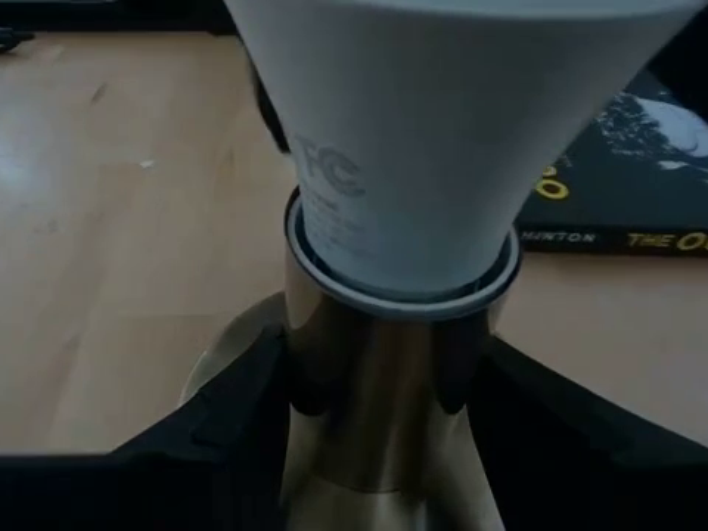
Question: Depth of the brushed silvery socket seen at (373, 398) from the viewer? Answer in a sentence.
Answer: The distance from the camera to the brushed silvery socket seen at (373, 398) comes out to 8.3 cm.

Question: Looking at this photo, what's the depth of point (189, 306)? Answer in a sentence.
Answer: The range from the camera to point (189, 306) is 15.8 cm.

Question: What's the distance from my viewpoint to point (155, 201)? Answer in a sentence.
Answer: Seen from the camera, point (155, 201) lies at a depth of 19.7 cm.

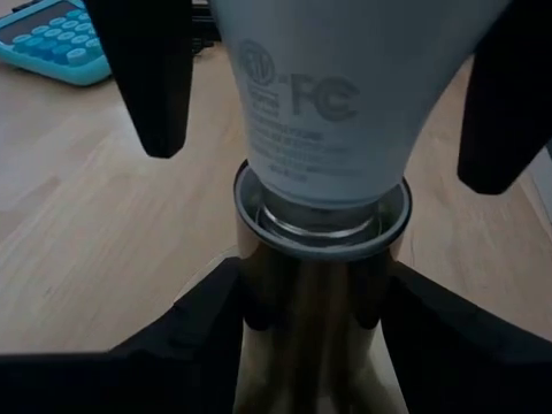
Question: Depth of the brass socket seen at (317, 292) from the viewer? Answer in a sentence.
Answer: The distance from the camera to the brass socket seen at (317, 292) comes out to 7.9 cm.

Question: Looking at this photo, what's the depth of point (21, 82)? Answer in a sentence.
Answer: The range from the camera to point (21, 82) is 34.8 cm.

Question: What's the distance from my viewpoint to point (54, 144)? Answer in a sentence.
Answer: Seen from the camera, point (54, 144) lies at a depth of 26.5 cm.

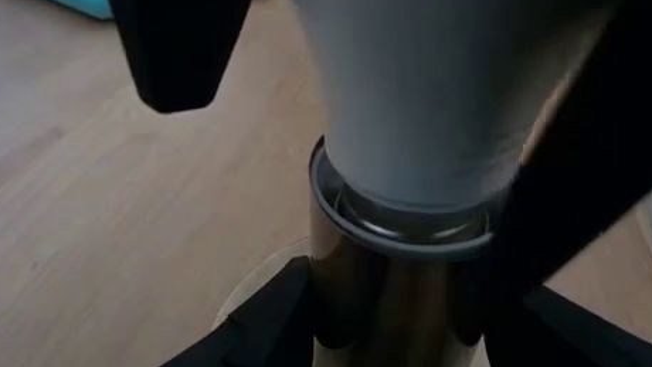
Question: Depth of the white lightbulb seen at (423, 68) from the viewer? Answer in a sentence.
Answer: The distance from the camera to the white lightbulb seen at (423, 68) comes out to 5.3 cm.

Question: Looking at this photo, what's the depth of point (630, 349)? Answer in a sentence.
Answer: The range from the camera to point (630, 349) is 6.1 cm.

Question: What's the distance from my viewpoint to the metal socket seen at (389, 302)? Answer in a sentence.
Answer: Seen from the camera, the metal socket seen at (389, 302) lies at a depth of 8.0 cm.

